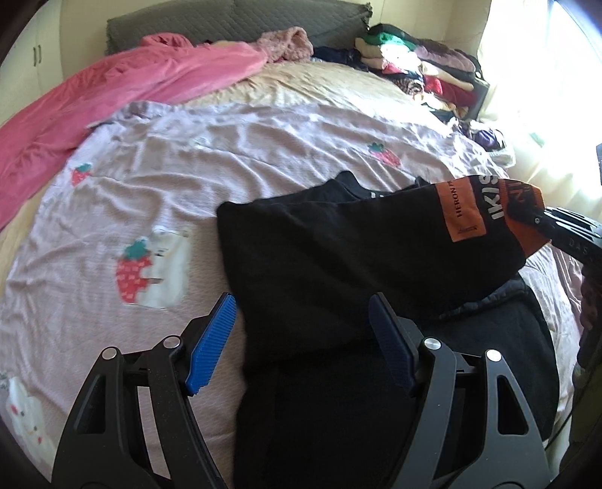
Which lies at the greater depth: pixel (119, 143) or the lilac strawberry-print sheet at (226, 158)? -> It's pixel (119, 143).
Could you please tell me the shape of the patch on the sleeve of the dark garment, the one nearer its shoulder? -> Roughly rectangular
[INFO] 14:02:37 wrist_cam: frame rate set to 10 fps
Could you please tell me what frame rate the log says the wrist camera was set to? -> 10 fps
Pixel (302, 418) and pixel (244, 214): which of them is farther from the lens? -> It would be pixel (244, 214).
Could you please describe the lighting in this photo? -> Bright light comes in through the sheer curtain on the right, leaving that side washed out.
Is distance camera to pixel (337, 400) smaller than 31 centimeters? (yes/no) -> yes
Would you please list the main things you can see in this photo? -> Bed, headboard, printed sheet, pink fabric, dark garment, clothes pile, curtain, grippers
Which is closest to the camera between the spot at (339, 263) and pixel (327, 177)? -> The spot at (339, 263).
